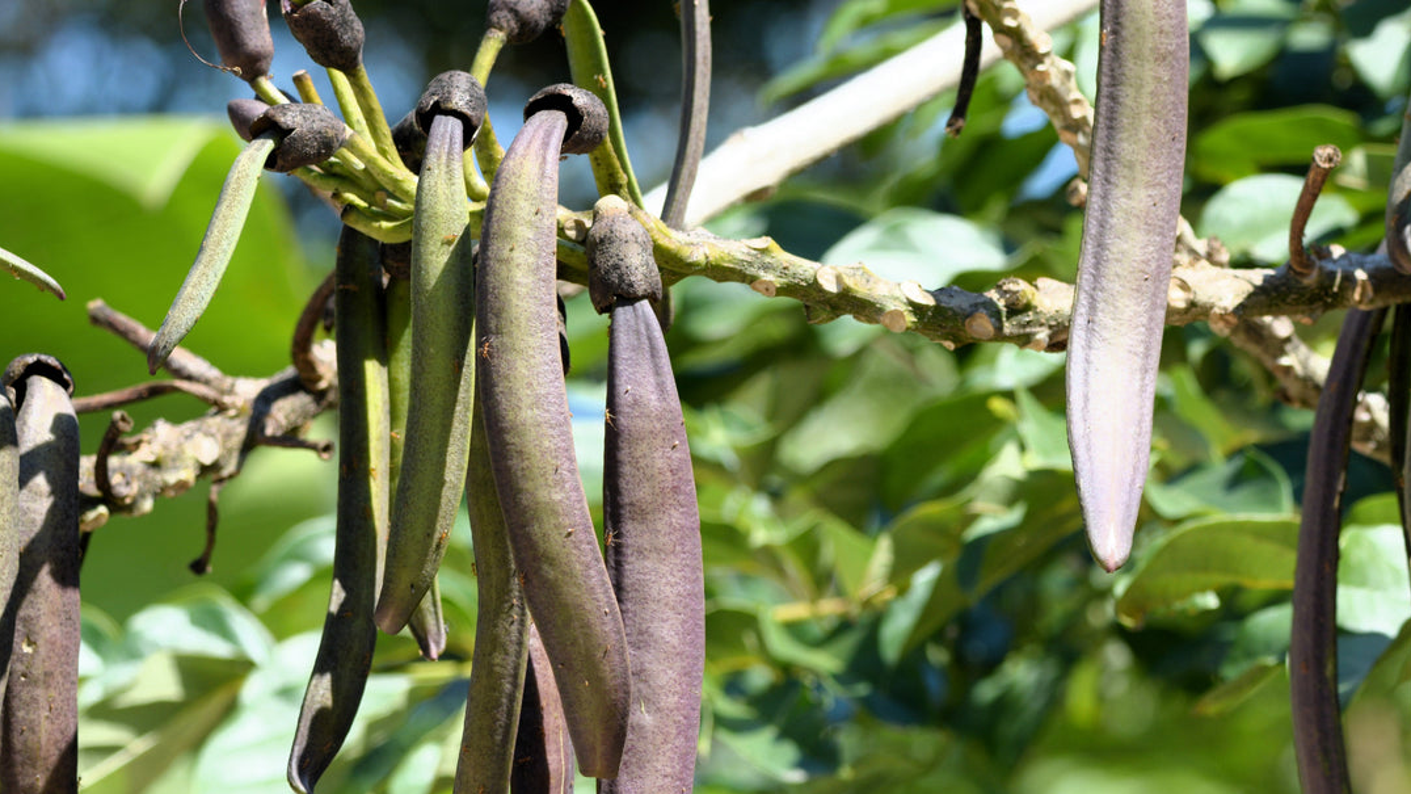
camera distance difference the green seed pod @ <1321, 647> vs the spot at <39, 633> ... 60 millimeters
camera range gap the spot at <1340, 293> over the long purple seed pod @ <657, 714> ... 84 millimeters
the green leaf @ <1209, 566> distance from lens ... 662 millimeters
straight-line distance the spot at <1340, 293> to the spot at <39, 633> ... 244 millimeters
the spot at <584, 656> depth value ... 351 millimeters
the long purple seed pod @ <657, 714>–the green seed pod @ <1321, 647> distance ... 152 millimeters
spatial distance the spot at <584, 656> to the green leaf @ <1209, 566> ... 346 millimeters
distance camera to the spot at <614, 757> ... 356 millimeters
